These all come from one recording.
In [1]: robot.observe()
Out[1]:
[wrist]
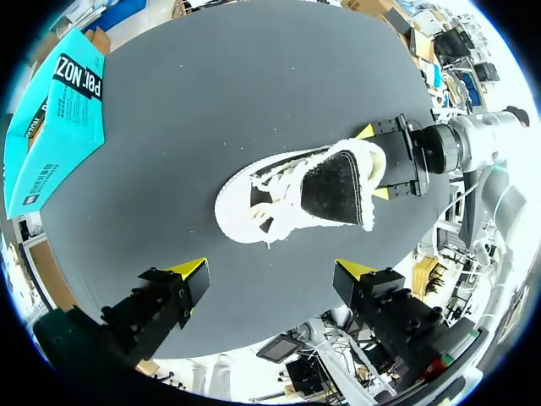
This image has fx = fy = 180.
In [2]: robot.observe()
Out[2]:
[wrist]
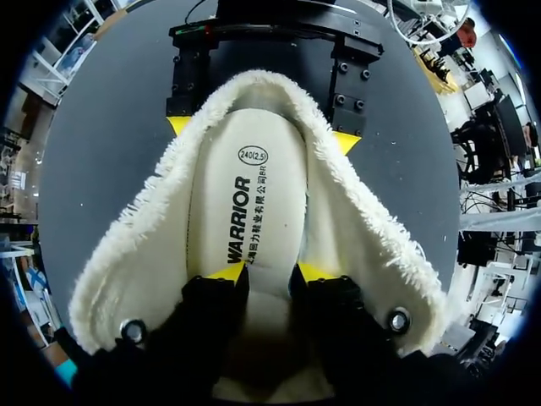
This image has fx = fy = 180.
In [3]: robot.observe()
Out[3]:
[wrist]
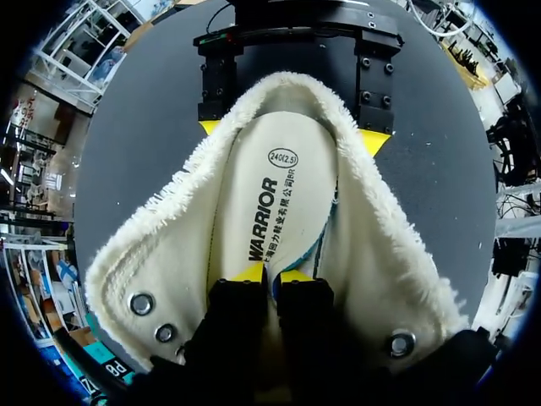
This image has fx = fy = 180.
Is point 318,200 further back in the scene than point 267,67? no
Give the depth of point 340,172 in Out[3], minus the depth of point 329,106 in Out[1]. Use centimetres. -16.8 centimeters
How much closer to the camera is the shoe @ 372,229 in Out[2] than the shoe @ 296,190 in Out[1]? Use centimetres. 11.9 centimeters
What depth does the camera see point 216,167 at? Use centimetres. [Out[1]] 23.6 centimeters
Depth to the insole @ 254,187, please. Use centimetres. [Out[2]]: 10.3 centimeters
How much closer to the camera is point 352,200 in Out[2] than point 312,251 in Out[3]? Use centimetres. 2.9 centimeters
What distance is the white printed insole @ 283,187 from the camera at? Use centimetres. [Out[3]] 10.2 centimeters
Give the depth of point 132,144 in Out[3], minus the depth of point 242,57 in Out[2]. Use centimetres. 2.7 centimeters
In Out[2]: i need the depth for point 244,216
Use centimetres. 10.1 centimeters
